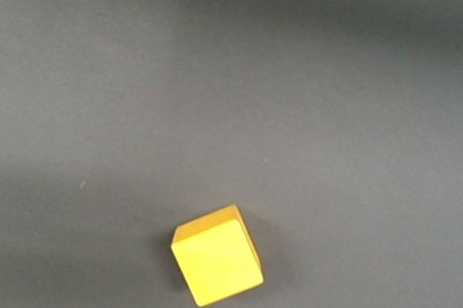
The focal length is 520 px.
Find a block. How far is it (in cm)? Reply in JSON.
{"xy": [218, 255], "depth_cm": 35.4}
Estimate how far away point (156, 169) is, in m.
0.394
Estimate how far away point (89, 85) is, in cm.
38.3
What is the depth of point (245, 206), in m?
0.398
